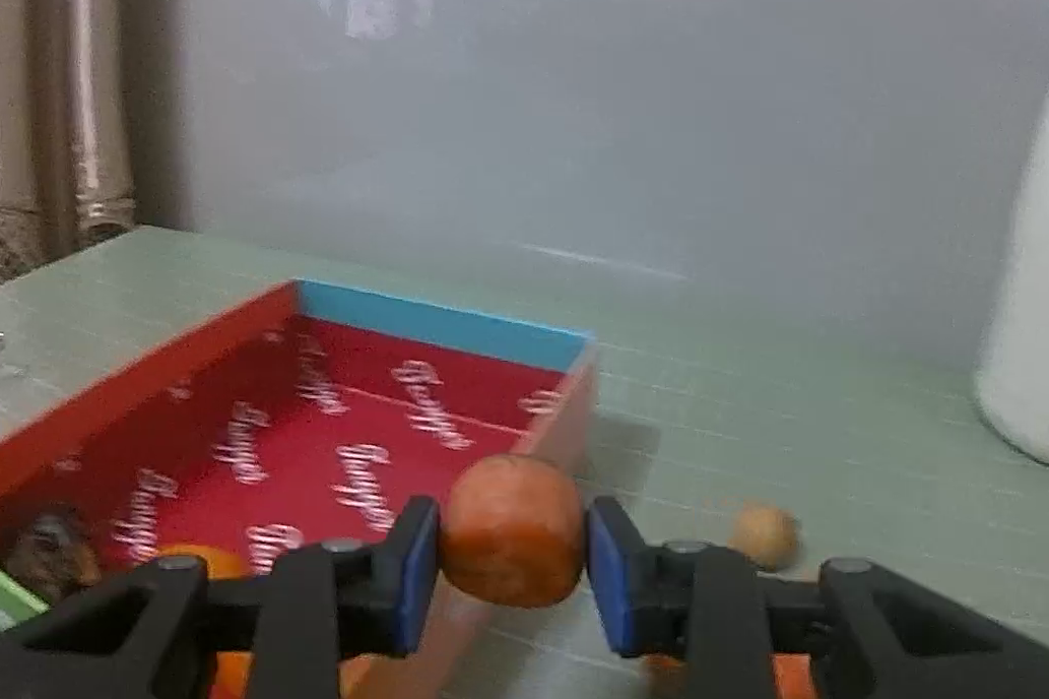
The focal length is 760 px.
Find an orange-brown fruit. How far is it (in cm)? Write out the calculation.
Location: (512, 517)
Edge pixels: (502, 605), (524, 456)
Apparent span = sqrt((524 - 502)^2 + (605 - 456)^2) = 151 px
True span: about 2.8 cm
Distance from the camera = focal length * true span / apparent span = 760 * 2.8 / 151 = 14.1 cm
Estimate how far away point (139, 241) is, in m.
0.643
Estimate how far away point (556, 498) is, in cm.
13.5
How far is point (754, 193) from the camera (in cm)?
50.0
